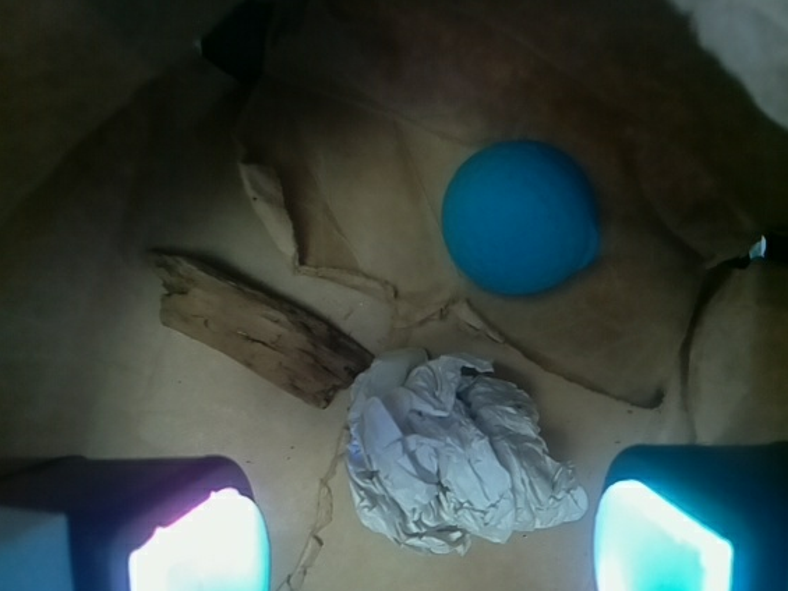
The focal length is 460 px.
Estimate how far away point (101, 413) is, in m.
0.128
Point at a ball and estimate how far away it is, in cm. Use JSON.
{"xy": [519, 229], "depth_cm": 11.2}
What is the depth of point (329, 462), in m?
0.139
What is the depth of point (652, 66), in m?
0.101
